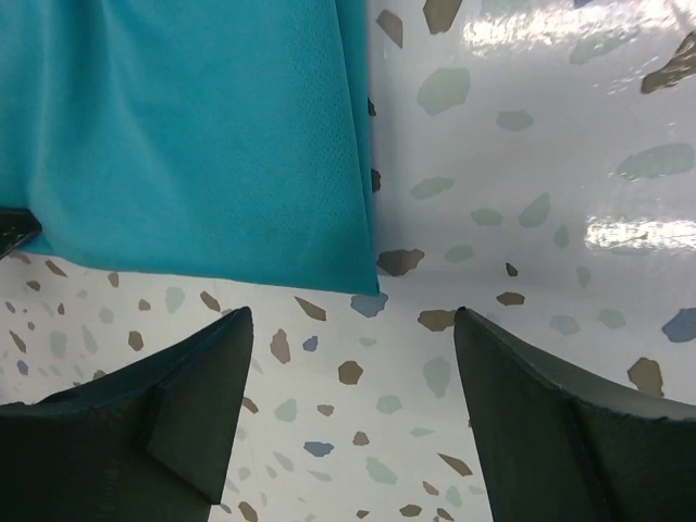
The spot at pixel <8, 397> appears at a camera distance of 35.6 cm.
distance from the spot at pixel <459, 434> to the spot at pixel <604, 88> is roughly 15.6 cm
From the viewpoint of this photo, the spot at pixel <191, 102> is 17.1 cm away.
The vector from the spot at pixel <481, 204> to the spot at pixel <580, 350> has a length of 7.1 cm.
The estimated depth of the spot at pixel <459, 434> from the camera is 20.4 cm.
Looking through the camera, the spot at pixel <580, 350> is about 16.9 cm away.
The spot at pixel <604, 88> sits 13.5 cm from the camera.
